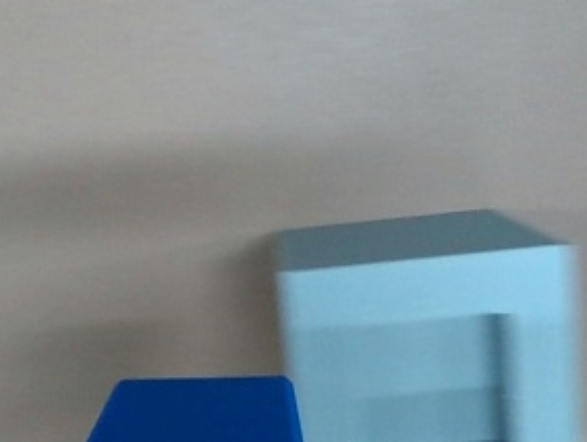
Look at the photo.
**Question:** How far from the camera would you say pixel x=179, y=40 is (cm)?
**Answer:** 31.7 cm

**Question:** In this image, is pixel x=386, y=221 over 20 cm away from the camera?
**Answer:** Yes

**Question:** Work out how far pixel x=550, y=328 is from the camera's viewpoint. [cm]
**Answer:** 26.4 cm

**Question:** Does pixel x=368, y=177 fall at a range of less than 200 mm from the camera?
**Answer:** No

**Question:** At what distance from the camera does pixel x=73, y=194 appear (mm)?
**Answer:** 324 mm

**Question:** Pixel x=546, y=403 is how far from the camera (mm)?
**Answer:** 268 mm

